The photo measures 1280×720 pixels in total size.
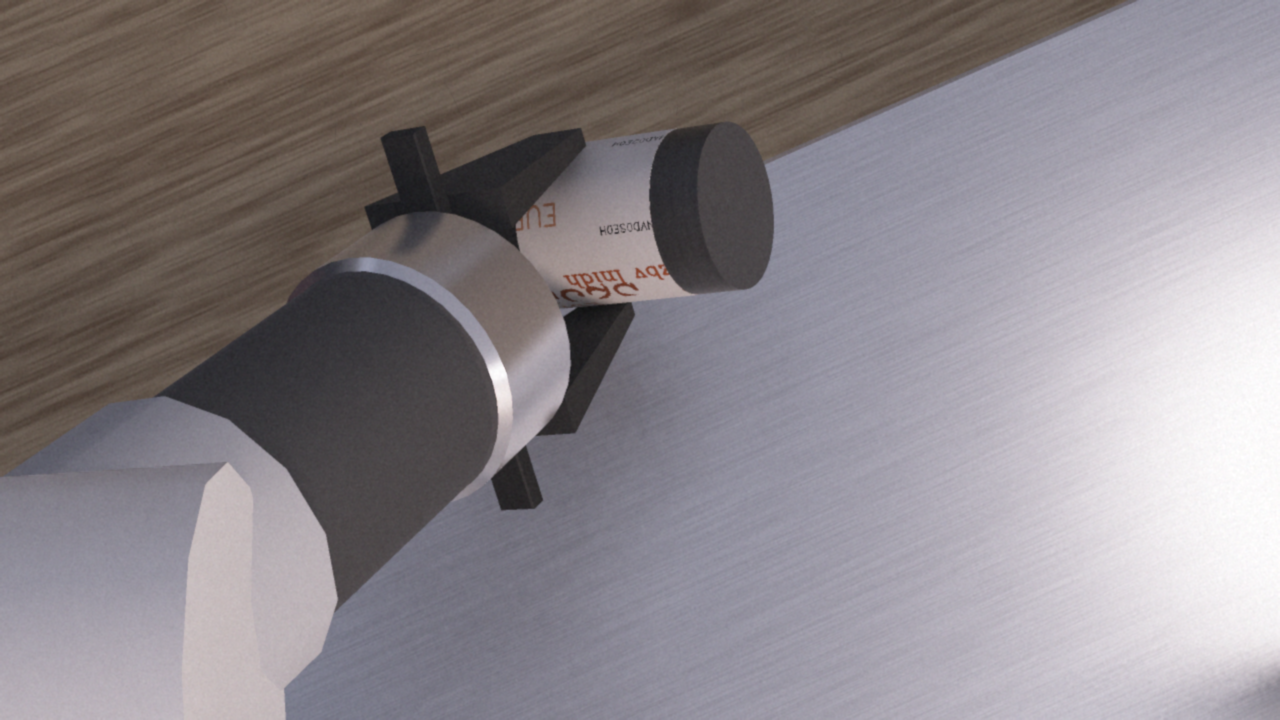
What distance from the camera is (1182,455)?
81.2 centimetres

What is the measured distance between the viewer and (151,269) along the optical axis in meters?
1.567

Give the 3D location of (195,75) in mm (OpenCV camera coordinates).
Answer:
(-346, -222, 1580)

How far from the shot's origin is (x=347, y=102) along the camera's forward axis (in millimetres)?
1577

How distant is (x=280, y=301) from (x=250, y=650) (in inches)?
46.87

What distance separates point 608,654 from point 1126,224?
271 millimetres

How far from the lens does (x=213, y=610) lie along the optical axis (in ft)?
1.197

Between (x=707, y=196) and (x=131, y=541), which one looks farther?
(x=707, y=196)

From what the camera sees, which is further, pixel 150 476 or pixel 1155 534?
pixel 1155 534

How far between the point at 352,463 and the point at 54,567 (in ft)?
0.327

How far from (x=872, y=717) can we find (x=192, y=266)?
90.5 centimetres

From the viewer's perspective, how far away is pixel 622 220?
0.560m

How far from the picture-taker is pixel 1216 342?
2.676ft

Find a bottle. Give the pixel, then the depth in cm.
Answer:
(653, 218), 55.6 cm

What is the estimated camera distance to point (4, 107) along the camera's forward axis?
1579mm

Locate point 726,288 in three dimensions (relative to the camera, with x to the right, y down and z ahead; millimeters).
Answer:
(24, -20, 566)

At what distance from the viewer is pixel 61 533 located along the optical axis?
1.167ft

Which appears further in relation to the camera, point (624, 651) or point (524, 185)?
point (624, 651)
